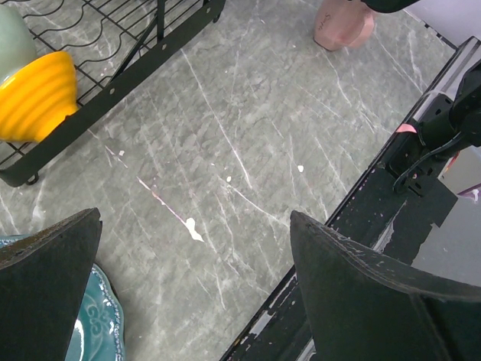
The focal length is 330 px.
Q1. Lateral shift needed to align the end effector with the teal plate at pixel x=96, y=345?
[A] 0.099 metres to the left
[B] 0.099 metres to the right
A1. A

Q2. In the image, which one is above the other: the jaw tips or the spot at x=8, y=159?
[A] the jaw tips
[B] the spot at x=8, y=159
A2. B

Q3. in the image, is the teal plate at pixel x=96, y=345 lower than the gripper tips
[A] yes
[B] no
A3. A

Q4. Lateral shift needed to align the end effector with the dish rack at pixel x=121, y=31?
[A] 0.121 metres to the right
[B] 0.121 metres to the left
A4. B

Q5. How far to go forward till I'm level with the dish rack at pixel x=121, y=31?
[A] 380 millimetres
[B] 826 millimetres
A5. A

